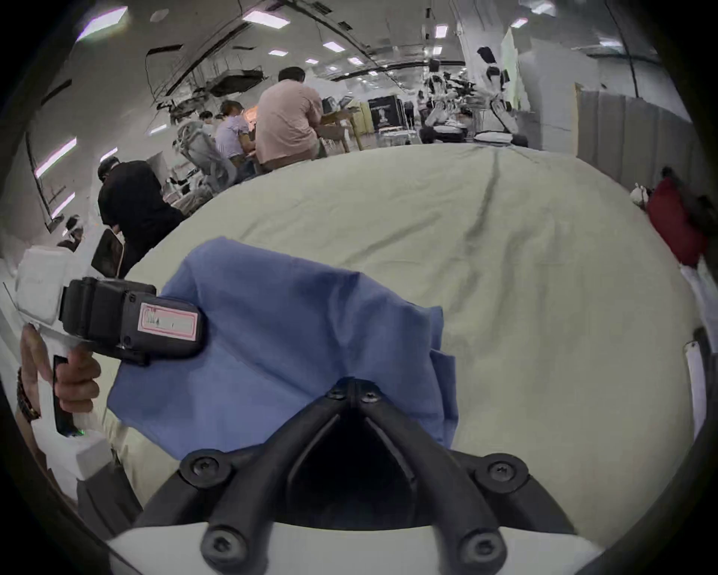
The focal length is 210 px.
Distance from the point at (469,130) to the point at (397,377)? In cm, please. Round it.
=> 437 cm.
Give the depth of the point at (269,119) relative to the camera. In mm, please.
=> 974 mm.
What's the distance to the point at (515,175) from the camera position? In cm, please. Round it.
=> 35 cm.
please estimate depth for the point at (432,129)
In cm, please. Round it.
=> 262 cm.
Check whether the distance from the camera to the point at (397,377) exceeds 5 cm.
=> Yep.
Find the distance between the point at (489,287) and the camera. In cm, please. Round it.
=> 16 cm.
